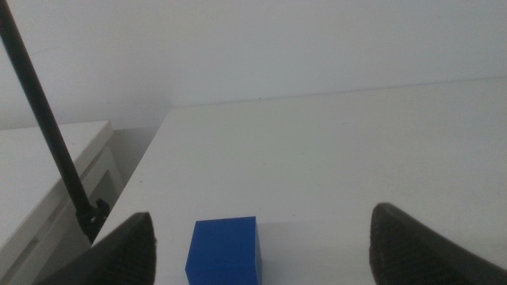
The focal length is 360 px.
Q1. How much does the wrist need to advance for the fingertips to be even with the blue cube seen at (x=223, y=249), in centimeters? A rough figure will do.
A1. 12 centimeters in the pointing direction.

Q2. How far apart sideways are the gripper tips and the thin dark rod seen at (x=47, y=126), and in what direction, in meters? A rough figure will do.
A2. About 0.25 meters to the left, I think.

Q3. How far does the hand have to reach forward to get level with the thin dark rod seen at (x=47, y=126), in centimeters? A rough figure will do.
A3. Around 32 centimeters to go.

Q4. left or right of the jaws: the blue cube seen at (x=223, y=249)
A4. Confirmed: left.

